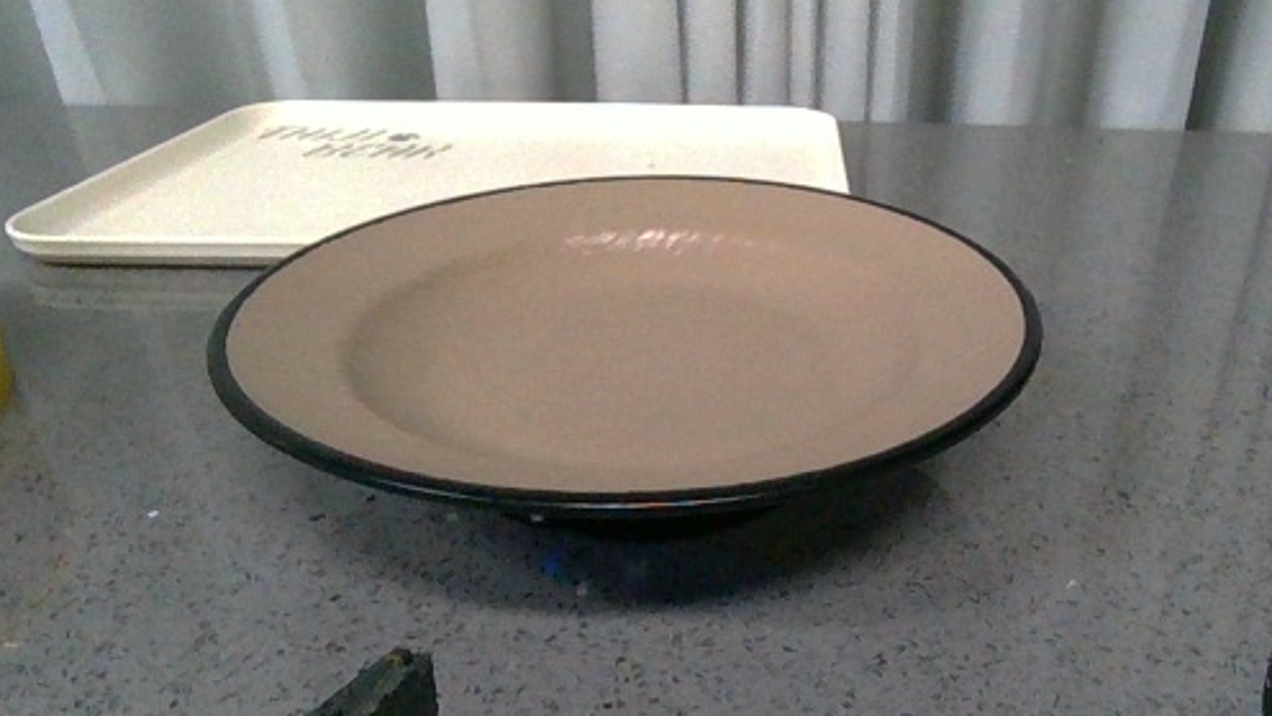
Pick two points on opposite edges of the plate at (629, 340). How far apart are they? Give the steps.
Actual size: about 20.8 cm
Edge pixels: (209, 352), (1039, 352)
Size in pixels = 1039 - 209 = 830 px
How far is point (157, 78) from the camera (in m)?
0.717
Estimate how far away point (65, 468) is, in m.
0.295
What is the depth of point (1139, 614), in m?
0.241
